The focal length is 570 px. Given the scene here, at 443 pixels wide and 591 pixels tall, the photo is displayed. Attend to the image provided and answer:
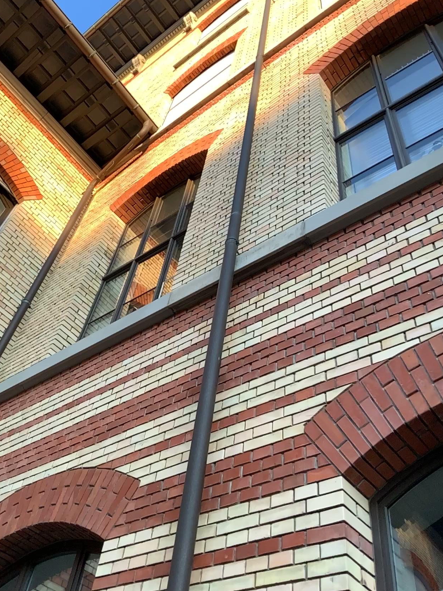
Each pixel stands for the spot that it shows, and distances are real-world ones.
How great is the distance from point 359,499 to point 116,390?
92.4 inches

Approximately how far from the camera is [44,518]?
3.89 meters

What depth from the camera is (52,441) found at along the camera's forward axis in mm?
4534

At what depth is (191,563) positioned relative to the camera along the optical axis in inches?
105

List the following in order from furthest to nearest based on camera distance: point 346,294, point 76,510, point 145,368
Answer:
point 145,368, point 76,510, point 346,294

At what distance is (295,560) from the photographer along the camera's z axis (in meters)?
2.43

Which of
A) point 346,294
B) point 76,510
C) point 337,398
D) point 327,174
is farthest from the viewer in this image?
point 327,174

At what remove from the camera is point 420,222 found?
133 inches

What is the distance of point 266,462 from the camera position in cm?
290

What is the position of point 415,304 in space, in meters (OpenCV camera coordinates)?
(1.01, 0.05, 2.98)

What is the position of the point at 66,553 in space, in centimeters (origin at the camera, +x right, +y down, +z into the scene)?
(-112, 186, 412)

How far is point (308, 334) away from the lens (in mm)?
3372

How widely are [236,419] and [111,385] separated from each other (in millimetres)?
1600

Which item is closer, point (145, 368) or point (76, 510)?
point (76, 510)

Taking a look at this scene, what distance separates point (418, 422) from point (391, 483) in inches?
13.4

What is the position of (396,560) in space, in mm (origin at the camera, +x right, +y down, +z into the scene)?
(849, 1287, 2798)

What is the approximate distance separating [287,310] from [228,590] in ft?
5.56

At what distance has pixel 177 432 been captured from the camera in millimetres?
3531

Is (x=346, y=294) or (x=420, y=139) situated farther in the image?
(x=420, y=139)

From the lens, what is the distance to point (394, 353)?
2858mm

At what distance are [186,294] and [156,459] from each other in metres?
1.54

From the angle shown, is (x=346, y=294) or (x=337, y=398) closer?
(x=337, y=398)

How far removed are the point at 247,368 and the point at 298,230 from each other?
1.15 m
